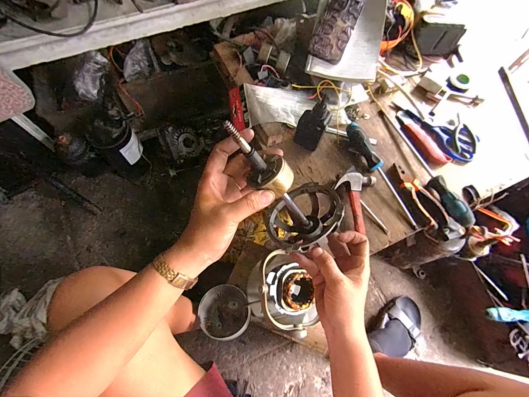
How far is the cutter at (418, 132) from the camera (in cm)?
57.9
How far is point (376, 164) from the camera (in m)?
0.52
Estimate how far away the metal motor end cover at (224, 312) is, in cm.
59.0
